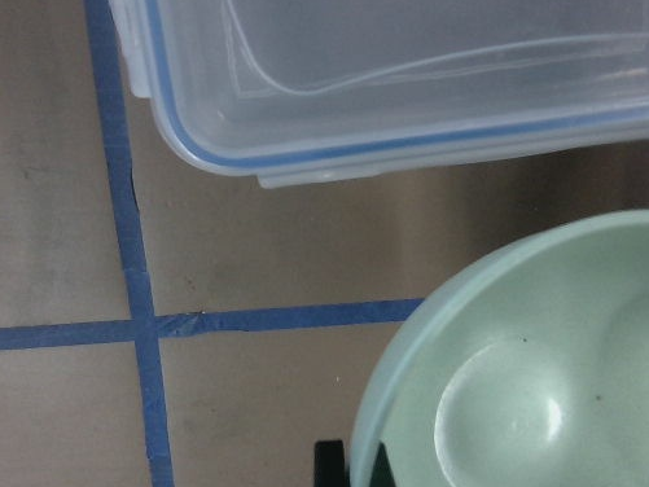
| the spot at (x=188, y=140) depth value | 0.16 meters |
| camera-nearest of the spot at (x=534, y=165) and the spot at (x=549, y=409) | the spot at (x=549, y=409) |
| depth excess of the spot at (x=288, y=305) over the spot at (x=150, y=25) | 0.10 meters |
| true distance the spot at (x=534, y=165) to the spot at (x=150, y=25) | 0.16 meters |
| the spot at (x=354, y=11) depth | 0.23 meters |
| the spot at (x=233, y=105) camera depth | 0.23 meters |
